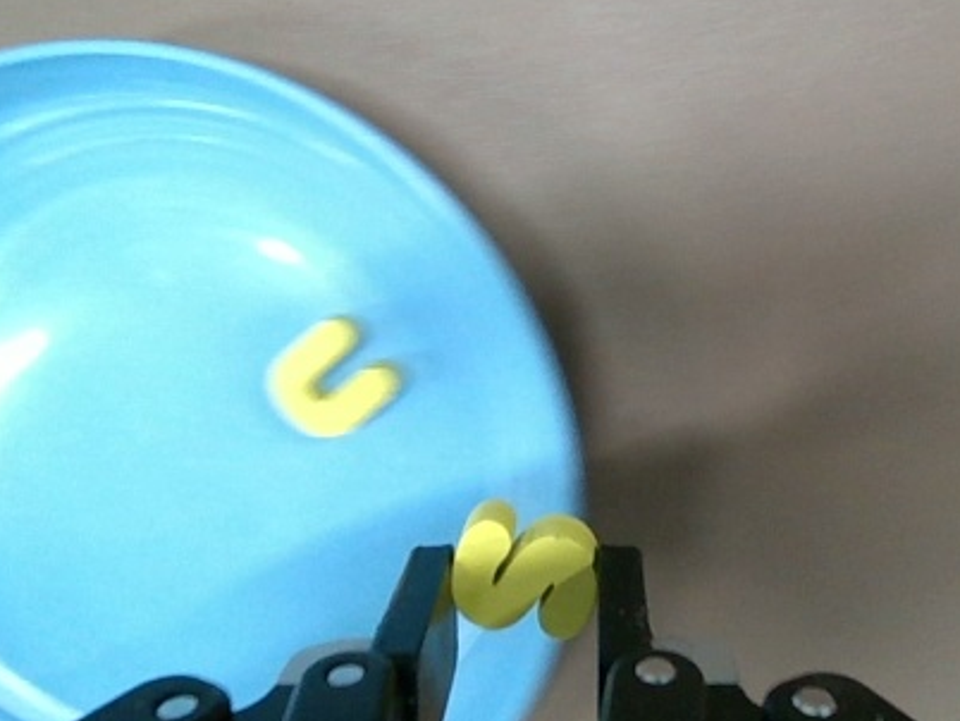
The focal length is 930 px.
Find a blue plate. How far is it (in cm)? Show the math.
Location: (77, 242)
Edges: (31, 49), (231, 694)
Size in pixels = √((231 − 31)² + (694 − 49)²) = 675 px
Actual size ≈ 15.9 cm
Distance = focal length × actual size / size in pixels = 930 × 15.9 / 675 = 21.9 cm
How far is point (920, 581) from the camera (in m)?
0.218
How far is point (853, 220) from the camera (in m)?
0.207
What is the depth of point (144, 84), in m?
0.199
